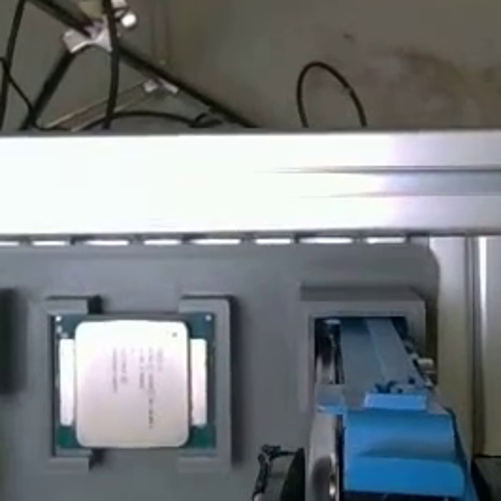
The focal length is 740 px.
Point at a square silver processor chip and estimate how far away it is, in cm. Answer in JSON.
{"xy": [130, 362], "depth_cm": 24.1}
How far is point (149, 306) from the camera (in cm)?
25.4
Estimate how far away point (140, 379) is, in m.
0.241
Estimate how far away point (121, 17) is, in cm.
72.9
